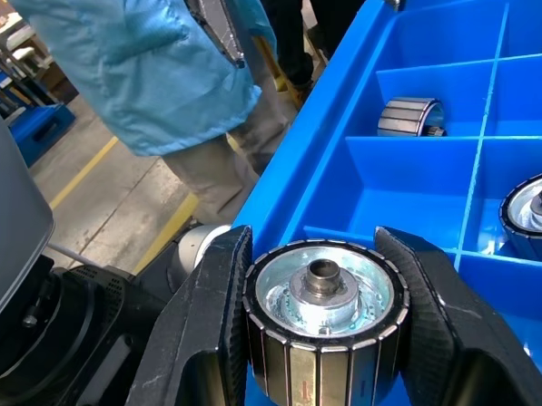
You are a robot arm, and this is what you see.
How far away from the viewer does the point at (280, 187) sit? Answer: The z-distance from the camera to the point at (280, 187) is 143 mm.
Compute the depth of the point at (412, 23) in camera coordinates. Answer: Along the camera's viewing axis, the point at (412, 23) is 204 mm out.
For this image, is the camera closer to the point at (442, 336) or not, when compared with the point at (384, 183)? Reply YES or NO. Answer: YES
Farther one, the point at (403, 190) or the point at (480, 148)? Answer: Of the point at (403, 190) and the point at (480, 148), the more remote from the camera is the point at (403, 190).
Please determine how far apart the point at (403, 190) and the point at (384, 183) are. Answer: The estimated distance from the point at (384, 183) to the point at (403, 190) is 10 mm.
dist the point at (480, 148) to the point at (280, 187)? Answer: The distance separating the point at (480, 148) and the point at (280, 187) is roughly 79 mm.
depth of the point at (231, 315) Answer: The distance from the camera to the point at (231, 315) is 67 mm.
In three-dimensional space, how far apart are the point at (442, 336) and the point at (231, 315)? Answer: Measured in 3D, the distance from the point at (442, 336) to the point at (231, 315) is 38 mm.
